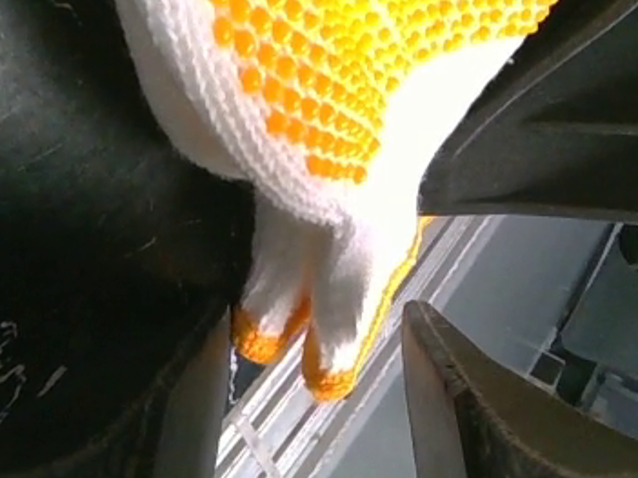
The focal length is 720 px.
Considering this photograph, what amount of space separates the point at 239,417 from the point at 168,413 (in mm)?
100

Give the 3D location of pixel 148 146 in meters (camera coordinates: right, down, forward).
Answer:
(-0.027, -0.015, 0.112)

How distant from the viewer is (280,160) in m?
0.101

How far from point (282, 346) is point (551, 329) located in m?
0.655

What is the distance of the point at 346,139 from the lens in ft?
0.366

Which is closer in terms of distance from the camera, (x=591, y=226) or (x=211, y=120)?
(x=211, y=120)

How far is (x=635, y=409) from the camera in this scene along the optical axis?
9.639 ft

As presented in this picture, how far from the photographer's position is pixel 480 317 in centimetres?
39.5

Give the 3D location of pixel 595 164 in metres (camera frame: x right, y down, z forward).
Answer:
(0.068, -0.018, 0.176)

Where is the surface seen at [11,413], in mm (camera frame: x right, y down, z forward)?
(-49, 28, 112)

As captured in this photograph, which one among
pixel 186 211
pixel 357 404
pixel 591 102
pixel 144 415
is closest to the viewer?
pixel 144 415

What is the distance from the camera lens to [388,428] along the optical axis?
0.322 m

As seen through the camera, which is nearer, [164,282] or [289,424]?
[164,282]

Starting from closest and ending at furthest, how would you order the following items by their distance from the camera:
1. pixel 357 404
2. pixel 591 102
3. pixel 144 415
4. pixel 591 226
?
pixel 144 415 < pixel 591 102 < pixel 357 404 < pixel 591 226

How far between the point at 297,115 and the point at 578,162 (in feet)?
0.334

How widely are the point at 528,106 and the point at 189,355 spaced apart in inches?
4.16

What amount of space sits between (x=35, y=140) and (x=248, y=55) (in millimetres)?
30

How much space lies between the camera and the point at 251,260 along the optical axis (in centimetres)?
15.5

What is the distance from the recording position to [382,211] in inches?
5.08

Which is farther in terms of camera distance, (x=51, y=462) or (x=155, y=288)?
(x=155, y=288)

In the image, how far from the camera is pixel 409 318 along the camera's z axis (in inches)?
5.18

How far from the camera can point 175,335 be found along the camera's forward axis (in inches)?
4.65

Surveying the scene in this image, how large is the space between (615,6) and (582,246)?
52.6cm
